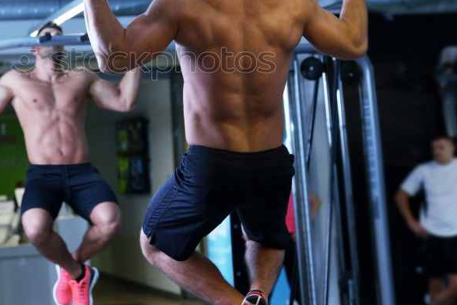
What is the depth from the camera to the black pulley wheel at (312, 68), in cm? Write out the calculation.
Edges: (300, 68), (324, 68)
Actual size parallel to the image plane ≈ 12.5 cm
Size in the image = 324 - 300 = 24 px
Focal length ≈ 820 px
Depth = focal length * actual size / size in the image = 820 * 12.5 / 24 = 427.1 cm
